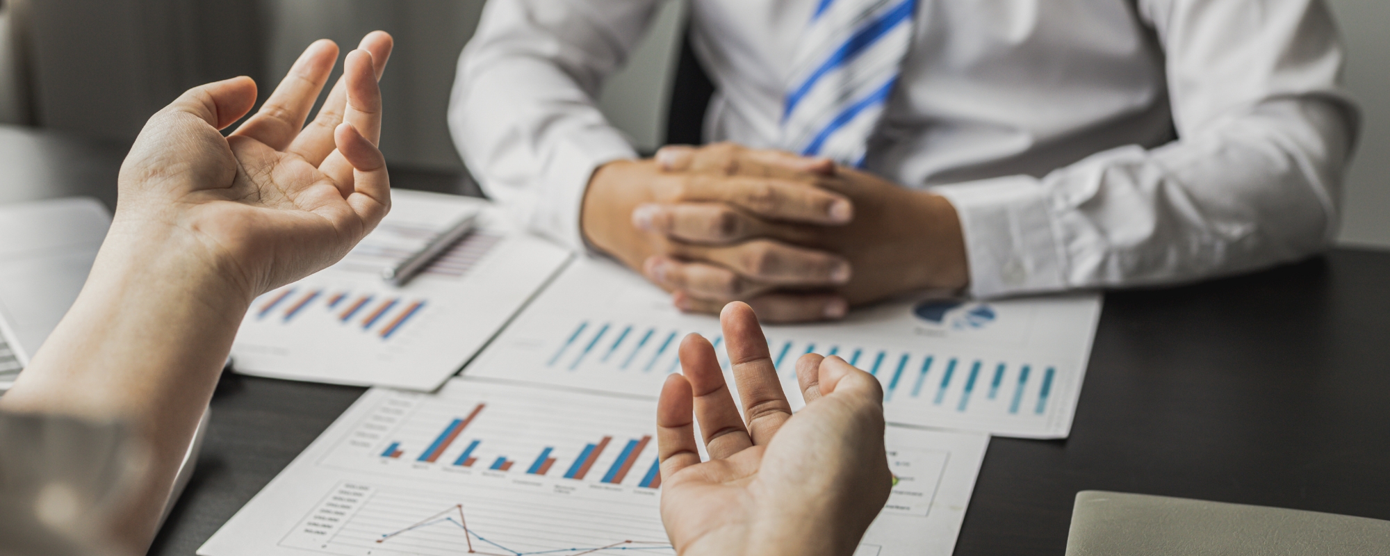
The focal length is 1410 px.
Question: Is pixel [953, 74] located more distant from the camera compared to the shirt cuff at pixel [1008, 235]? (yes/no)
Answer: yes

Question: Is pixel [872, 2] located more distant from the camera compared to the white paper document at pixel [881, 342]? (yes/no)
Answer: yes

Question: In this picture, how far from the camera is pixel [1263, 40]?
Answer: about 85.5 cm

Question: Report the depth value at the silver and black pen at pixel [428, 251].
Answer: about 81.9 cm

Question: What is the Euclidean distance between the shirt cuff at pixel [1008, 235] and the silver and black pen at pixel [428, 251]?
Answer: about 33.0 cm

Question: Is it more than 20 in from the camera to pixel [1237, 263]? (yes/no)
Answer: yes

